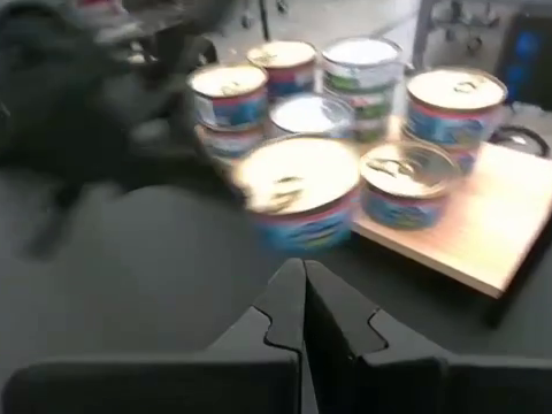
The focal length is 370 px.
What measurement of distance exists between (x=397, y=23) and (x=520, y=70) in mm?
1159

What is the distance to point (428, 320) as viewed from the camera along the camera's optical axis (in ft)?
1.045

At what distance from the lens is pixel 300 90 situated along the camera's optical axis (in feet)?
1.466

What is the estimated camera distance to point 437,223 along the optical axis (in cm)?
33.9

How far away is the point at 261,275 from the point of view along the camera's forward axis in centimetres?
37.0

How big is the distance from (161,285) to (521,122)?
2.265 meters

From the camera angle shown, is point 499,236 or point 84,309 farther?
point 84,309

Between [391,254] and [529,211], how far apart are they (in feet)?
0.422

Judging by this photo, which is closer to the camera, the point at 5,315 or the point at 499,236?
the point at 499,236

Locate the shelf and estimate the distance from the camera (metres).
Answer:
(475, 246), 0.315 metres

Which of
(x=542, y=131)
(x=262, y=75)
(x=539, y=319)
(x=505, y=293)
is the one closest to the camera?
(x=505, y=293)

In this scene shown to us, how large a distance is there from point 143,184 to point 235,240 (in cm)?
21.5

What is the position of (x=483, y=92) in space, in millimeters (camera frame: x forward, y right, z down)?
(345, 192, -106)

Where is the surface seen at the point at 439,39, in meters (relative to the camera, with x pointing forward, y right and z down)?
(2.820, 1.238, -1.267)

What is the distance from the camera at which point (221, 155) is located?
44.2 centimetres

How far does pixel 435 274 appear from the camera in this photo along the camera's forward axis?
1.159ft

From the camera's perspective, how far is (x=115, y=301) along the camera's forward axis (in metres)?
0.360

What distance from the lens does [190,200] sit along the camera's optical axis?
0.468 metres
